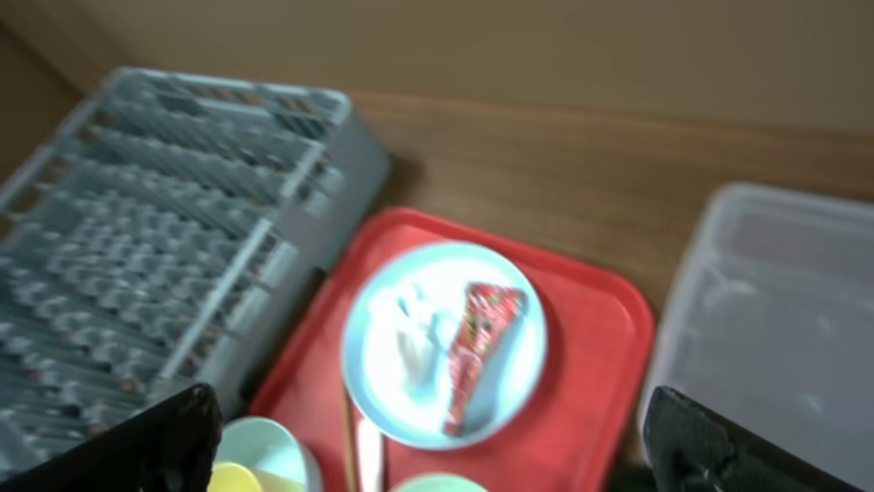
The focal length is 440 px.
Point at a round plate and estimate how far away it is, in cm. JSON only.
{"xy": [441, 265], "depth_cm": 43.2}
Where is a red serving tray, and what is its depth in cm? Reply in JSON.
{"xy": [551, 451], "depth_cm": 33.9}
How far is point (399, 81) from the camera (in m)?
0.585
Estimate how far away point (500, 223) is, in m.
0.455
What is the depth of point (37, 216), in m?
0.634
